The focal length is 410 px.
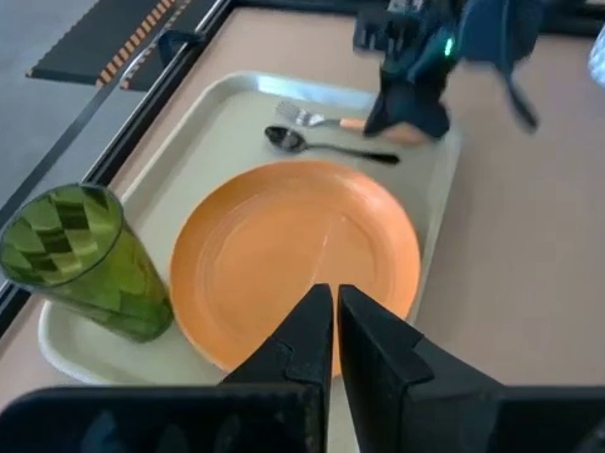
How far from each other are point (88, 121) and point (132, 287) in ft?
6.823

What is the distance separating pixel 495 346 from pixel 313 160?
10.78 inches

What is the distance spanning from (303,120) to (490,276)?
12.22 inches

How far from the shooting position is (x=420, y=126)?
38.3 cm

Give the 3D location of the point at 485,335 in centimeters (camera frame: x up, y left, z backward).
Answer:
(-10.3, -17.3, -38.4)

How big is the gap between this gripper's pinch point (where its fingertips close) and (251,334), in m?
0.293

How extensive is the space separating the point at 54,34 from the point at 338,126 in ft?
9.305

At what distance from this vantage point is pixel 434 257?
432mm

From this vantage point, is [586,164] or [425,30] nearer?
[425,30]

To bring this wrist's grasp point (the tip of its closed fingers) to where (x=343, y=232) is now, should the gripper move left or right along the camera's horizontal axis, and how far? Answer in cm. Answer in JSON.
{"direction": "right", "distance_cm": 3.6}

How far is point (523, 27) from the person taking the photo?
304 millimetres

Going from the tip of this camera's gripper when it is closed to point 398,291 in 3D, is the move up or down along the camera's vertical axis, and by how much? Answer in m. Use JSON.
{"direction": "down", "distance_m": 0.041}

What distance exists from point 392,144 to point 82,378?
0.435 meters

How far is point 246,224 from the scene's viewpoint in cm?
46.1

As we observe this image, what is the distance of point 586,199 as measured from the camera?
45.8cm

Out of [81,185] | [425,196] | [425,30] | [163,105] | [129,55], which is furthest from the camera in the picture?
[129,55]

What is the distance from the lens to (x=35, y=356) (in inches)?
16.03

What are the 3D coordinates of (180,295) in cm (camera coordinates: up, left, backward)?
(-6.6, 11.6, -38.8)

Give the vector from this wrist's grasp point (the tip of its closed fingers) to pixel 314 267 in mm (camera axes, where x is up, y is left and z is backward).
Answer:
(-22, -4, -315)

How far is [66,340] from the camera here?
16.25 inches

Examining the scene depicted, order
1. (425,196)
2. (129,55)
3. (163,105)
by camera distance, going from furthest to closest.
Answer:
(129,55) → (163,105) → (425,196)

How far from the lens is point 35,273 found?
30.3 centimetres

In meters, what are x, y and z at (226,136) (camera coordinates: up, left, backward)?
(0.123, 0.104, -0.556)

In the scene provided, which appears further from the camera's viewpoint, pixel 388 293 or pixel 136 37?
pixel 136 37

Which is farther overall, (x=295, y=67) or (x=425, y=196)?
(x=295, y=67)

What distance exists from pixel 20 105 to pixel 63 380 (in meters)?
2.393

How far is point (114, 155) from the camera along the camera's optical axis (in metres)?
0.541
